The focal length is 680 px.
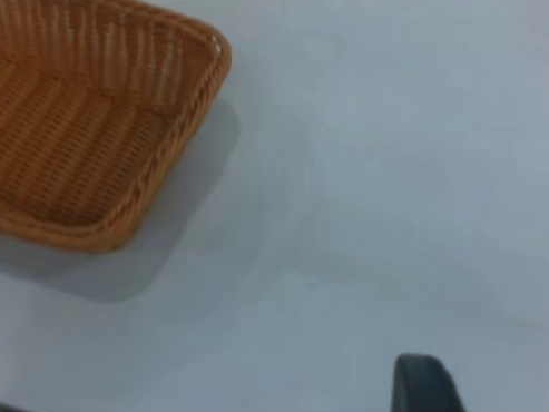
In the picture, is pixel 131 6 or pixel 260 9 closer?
pixel 131 6

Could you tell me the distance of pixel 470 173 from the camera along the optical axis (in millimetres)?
536

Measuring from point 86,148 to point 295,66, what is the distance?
18.9 centimetres

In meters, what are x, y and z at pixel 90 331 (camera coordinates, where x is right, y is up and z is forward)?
(-0.129, -0.088, 0.468)

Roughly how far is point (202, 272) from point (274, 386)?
99mm

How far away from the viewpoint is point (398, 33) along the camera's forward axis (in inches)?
23.67

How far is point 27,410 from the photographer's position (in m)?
0.44

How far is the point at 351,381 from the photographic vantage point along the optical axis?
1.496ft

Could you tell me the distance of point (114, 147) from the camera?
52.3cm

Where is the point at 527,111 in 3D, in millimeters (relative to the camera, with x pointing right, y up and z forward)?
(205, 76, 565)

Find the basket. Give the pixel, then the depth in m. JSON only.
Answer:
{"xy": [58, 107], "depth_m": 0.542}

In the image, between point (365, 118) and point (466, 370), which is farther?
point (365, 118)

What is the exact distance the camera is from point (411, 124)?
1.828 ft

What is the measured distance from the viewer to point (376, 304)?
483 millimetres

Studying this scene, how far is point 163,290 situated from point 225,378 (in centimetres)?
7.9

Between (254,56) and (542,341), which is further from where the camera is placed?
(254,56)

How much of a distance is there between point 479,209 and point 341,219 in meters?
0.10

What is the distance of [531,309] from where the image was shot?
0.48 meters
